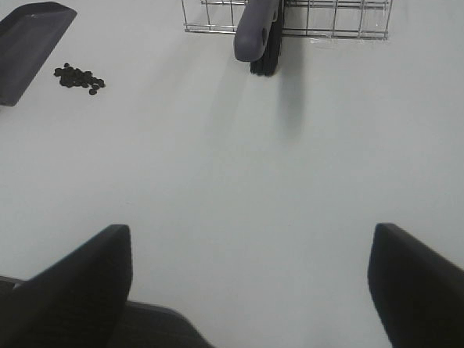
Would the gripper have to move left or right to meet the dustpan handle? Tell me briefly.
Right, no doubt.
